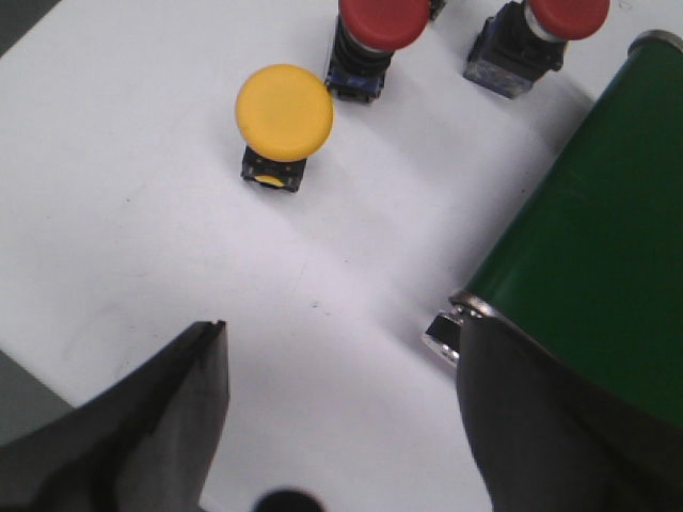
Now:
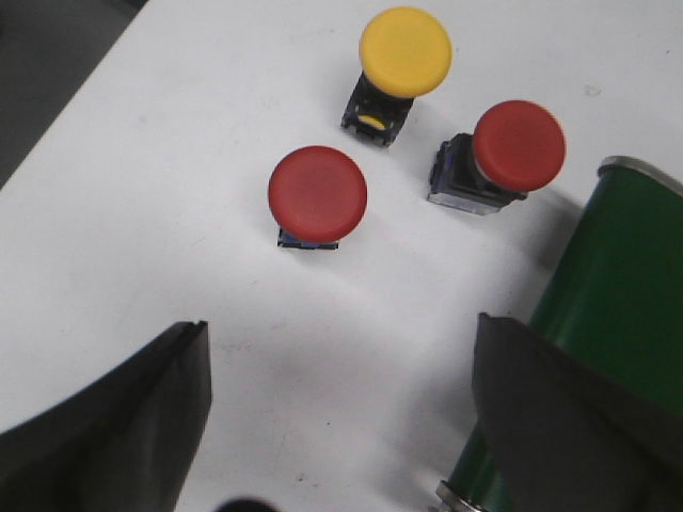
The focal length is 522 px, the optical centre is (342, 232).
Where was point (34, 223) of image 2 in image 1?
[92, 27]
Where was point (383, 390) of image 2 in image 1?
[399, 240]
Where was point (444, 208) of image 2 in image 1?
[477, 86]
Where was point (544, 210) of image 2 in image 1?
[568, 104]
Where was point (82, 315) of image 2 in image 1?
[128, 120]
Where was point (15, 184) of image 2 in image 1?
out of view
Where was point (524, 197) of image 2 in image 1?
[558, 68]
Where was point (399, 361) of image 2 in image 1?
[417, 216]
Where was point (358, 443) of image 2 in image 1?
[370, 282]
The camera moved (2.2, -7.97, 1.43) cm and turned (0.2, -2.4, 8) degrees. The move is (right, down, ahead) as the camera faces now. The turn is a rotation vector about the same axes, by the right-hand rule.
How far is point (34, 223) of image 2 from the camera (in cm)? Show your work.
Same point in image 1: (92, 27)
Lens distortion: small
Corrected for the turn = (92, 27) rotated by (-0.2, 2.4, -8) degrees = (93, 68)
Shift in y = 68 - 223 = -155 px
Pixels from centre = 68 - 232 = -164 px
Depth = (focal length * move down - pixels from centre * move ahead) / shift = (522 * (-7.97) - (-164) * 1.43) / (-155) = (-4160.34 - (-234.52)) / (-155) = -3925.82 / (-155) = 25.3 cm
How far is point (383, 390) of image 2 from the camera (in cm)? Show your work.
Same point in image 1: (399, 240)
Lens distortion: small
Corrected for the turn = (399, 240) rotated by (-0.2, 2.4, -8) degrees = (422, 232)
Shift in y = 232 - 390 = -158 px
Pixels from centre = 232 - 232 = 0 px
Depth = (focal length * move down - pixels from centre * move ahead) / shift = (522 * (-7.97) - 0 * 1.43) / (-158) = (-4160.34 - 0) / (-158) = -4160.34 / (-158) = 26.3 cm
